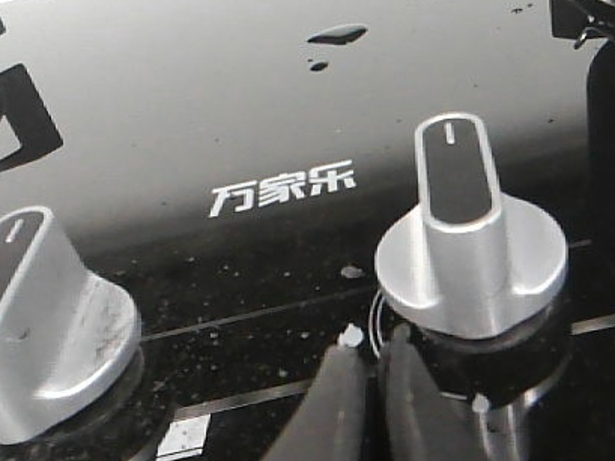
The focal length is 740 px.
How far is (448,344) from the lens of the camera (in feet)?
0.532

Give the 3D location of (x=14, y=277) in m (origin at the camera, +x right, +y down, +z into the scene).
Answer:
(-0.063, 0.010, 0.168)

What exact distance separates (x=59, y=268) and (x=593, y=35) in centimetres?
20.4

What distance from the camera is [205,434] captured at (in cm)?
17.4

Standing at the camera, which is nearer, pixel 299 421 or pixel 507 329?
pixel 299 421

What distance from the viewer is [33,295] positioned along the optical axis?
0.171 metres

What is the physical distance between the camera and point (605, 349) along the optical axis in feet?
0.528

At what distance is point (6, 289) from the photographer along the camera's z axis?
165 mm

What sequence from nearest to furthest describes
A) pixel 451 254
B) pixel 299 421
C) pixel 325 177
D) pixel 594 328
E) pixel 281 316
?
pixel 299 421 < pixel 451 254 < pixel 594 328 < pixel 281 316 < pixel 325 177

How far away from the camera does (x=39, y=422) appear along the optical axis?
0.170 meters

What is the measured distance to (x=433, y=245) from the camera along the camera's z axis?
147 millimetres

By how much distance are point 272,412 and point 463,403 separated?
4.4 centimetres

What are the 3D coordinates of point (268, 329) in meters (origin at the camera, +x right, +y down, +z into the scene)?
(-0.010, 0.026, 0.195)

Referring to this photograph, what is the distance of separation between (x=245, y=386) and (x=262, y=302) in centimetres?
2.9

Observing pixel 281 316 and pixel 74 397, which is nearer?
pixel 74 397

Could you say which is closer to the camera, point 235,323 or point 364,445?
point 364,445

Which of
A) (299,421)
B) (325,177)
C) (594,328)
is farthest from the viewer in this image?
(325,177)

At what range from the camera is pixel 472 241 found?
0.466 ft

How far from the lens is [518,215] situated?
0.552 feet

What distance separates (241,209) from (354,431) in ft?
0.545

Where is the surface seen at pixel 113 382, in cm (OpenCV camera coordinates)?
(-4.6, 3.6, 18.4)

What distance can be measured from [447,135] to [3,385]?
0.356 feet

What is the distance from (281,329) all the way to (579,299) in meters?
0.074
